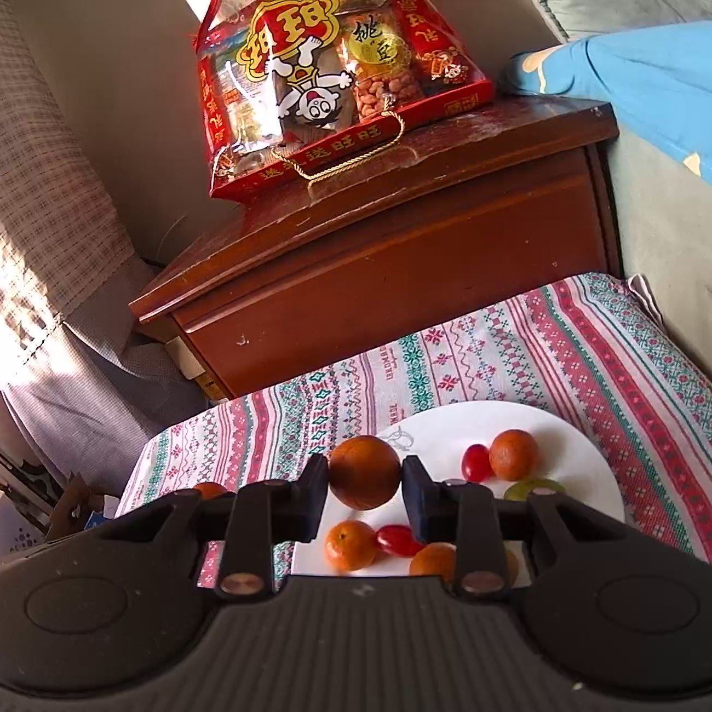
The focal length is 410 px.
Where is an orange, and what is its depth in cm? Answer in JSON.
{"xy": [366, 468], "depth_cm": 13.7}
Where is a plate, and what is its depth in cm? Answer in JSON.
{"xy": [438, 436], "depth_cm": 28.2}
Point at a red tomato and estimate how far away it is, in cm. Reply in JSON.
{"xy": [396, 540], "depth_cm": 22.2}
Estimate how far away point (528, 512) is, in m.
0.084
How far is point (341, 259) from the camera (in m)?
0.348
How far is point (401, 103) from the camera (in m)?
0.412
